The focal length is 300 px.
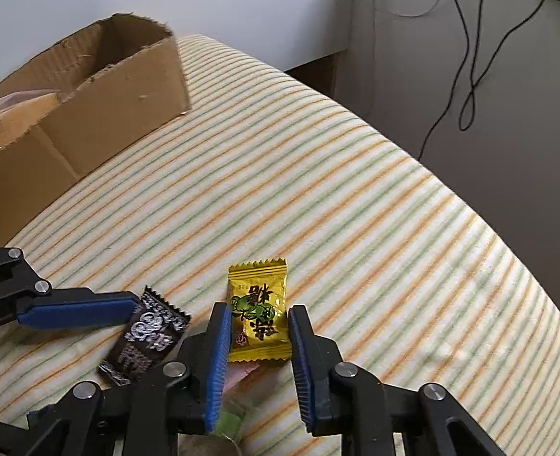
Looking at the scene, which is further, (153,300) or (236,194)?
(236,194)

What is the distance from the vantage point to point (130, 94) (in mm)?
147

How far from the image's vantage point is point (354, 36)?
452 millimetres

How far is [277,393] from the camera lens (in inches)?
4.11

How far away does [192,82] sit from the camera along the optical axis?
0.216m

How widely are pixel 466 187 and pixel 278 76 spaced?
406 millimetres

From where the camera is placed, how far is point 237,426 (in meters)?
0.095

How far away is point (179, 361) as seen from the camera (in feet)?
0.239

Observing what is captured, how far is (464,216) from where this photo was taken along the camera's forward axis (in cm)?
14.5

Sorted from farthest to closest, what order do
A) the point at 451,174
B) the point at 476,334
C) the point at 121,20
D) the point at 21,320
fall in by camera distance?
the point at 451,174 → the point at 121,20 → the point at 476,334 → the point at 21,320

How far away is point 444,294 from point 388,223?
0.149 feet

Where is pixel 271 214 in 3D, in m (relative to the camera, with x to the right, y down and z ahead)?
(-0.004, -0.007, 0.147)

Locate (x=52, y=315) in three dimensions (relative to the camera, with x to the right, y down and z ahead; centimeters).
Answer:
(-9.2, 3.5, 9.0)

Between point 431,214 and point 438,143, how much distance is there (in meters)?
0.391

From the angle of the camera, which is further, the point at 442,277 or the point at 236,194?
the point at 236,194

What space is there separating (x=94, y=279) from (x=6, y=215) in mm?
82

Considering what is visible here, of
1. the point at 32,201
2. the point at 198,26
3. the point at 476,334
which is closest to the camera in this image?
the point at 476,334

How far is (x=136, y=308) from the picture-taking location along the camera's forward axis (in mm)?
115

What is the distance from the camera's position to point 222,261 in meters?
0.134

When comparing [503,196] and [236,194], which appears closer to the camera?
[236,194]

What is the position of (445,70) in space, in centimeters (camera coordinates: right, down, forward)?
(26.3, -24.5, 36.1)

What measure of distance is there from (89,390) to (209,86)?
21.8cm

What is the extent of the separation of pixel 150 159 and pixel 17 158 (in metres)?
0.085
